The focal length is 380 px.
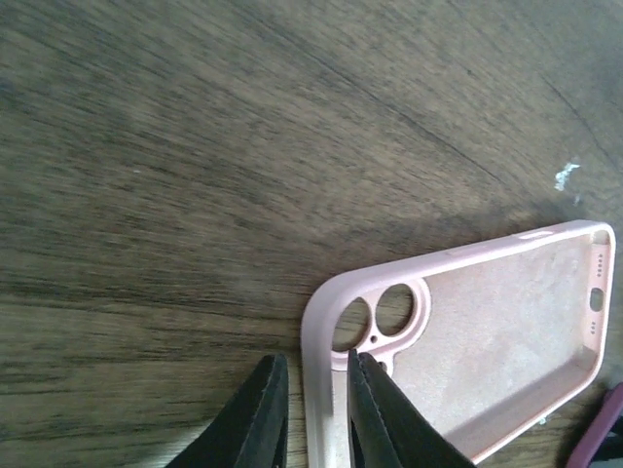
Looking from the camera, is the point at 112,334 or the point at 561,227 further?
the point at 561,227

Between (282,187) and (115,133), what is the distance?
0.123ft

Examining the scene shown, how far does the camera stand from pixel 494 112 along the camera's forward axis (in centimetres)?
13.1

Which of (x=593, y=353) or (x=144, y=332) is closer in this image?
(x=144, y=332)

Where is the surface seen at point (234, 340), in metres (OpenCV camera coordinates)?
(-0.020, 0.025, 0.091)

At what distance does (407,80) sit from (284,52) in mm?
39

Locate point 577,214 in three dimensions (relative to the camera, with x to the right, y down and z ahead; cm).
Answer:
(11.9, -1.1, 17.2)

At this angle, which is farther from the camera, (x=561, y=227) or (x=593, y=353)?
(x=593, y=353)

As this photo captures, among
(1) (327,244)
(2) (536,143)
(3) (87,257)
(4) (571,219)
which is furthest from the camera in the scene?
(4) (571,219)

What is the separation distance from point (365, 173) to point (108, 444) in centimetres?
8.8

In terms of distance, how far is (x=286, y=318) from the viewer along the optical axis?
0.322ft

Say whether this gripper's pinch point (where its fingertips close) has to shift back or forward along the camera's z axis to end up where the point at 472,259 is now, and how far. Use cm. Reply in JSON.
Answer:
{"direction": "forward", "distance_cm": 2.8}

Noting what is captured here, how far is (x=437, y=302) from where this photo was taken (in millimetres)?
124

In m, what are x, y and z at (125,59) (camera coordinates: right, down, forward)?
(-0.036, -0.034, 0.072)

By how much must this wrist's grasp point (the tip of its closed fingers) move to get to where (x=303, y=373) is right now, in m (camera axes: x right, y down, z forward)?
(-0.004, 0.001, 0.006)

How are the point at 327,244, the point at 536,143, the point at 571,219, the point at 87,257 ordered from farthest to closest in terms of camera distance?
the point at 571,219, the point at 536,143, the point at 327,244, the point at 87,257

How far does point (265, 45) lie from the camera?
0.09m

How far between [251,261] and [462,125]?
0.272 feet

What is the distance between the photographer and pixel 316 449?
0.341ft

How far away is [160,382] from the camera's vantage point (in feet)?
0.27

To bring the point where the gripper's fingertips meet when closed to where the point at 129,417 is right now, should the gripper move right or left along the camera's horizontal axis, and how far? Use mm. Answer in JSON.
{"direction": "left", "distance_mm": 40}

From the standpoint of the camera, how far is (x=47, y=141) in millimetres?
68

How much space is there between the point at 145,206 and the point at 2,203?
0.076 ft

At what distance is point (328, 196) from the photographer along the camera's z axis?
10.0 centimetres

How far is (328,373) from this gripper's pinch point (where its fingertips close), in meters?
0.004

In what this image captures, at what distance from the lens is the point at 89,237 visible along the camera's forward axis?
7.3 cm
